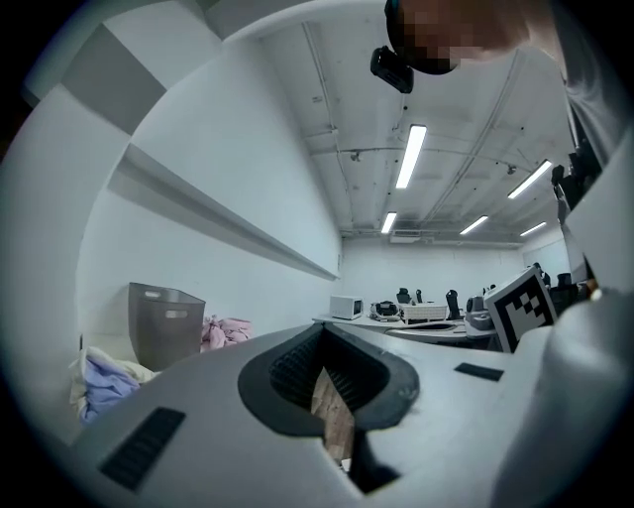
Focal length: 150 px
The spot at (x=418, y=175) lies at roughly 252 cm from the camera.
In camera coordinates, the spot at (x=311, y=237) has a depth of 214 cm.
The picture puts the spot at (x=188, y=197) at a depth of 63 cm.
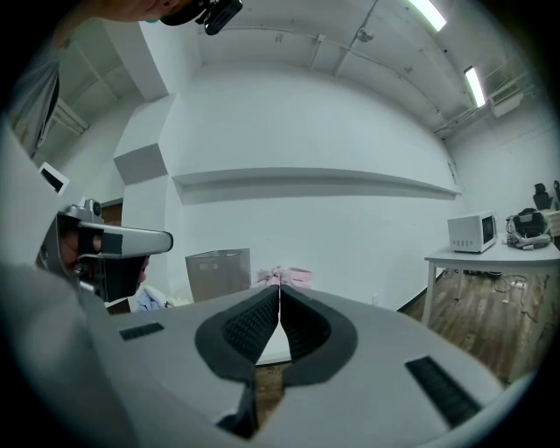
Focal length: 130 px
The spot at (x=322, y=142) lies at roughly 86 cm from the camera.
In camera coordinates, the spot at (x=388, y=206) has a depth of 109 cm.
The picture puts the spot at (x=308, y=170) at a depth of 86 cm.
